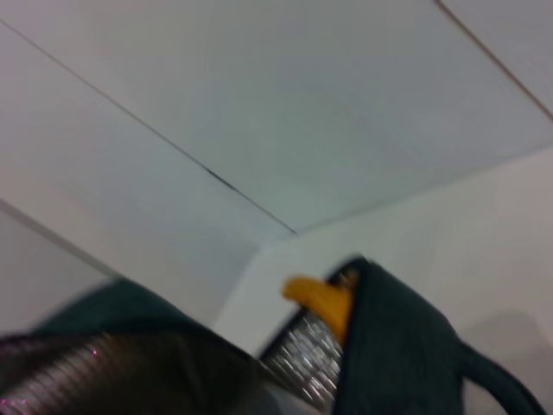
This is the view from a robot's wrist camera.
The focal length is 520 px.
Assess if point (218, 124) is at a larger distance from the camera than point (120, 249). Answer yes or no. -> no
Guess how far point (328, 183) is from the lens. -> 54.4 cm
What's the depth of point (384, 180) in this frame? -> 50.2 cm
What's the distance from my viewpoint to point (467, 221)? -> 41.7 cm
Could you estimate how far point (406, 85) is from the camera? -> 40.2 cm
